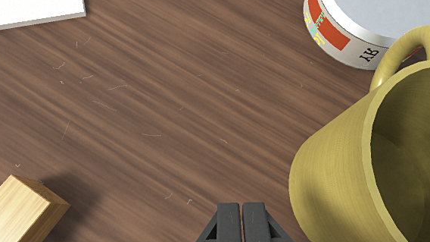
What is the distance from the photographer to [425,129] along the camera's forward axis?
15.2 centimetres

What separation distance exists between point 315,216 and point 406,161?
0.082 m

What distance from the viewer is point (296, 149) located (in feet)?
0.584

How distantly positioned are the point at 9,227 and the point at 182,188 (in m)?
0.081

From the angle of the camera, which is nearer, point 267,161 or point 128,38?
point 267,161

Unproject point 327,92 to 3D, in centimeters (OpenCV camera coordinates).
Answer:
(7.4, -1.8, 19.1)

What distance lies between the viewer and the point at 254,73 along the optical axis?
7.59 inches

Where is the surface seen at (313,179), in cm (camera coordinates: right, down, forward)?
(4.5, 2.7, 13.4)

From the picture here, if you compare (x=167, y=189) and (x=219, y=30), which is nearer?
(x=167, y=189)

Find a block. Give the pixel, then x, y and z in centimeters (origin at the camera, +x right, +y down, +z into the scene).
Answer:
(19, 216), at (-8.8, 4.3, 13.6)

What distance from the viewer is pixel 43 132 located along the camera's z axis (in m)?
0.173

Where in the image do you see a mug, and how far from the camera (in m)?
(399, 158), 0.175 m

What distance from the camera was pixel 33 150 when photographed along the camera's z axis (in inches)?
6.66

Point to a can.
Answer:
(370, 16)

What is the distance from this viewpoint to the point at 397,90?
4.94 inches

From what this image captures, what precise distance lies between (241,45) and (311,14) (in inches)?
1.98

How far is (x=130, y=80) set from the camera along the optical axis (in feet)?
0.612

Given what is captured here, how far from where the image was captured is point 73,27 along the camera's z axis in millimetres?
196

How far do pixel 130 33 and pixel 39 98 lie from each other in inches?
2.71
